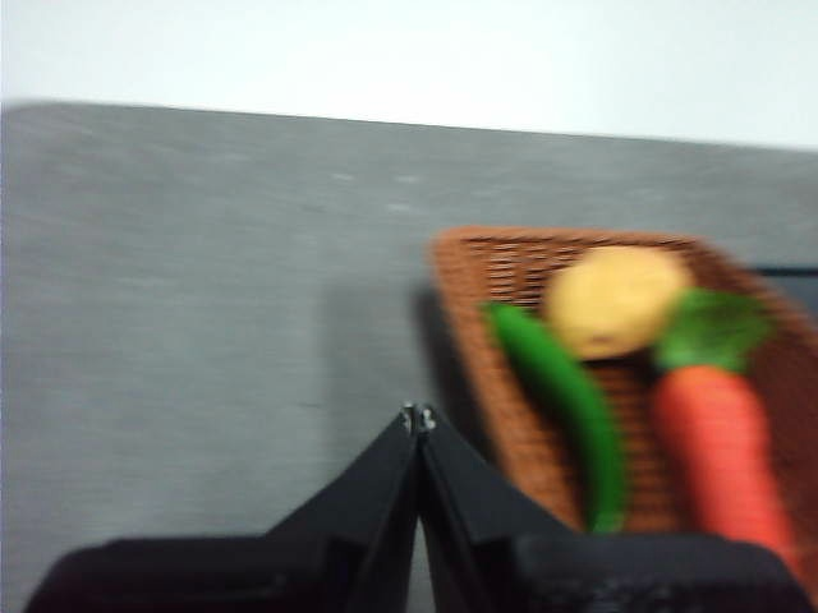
**Question:** In the camera view, is neither 'the gripper is left of the green pepper @ column 552, row 376' nor 'the green pepper @ column 552, row 376 is right of the gripper' false?
**Answer:** Yes.

**Question:** Which way must the camera pan, right or left, for the green pepper @ column 552, row 376 to leave the frame without ever passing the middle?
**Answer:** Left.

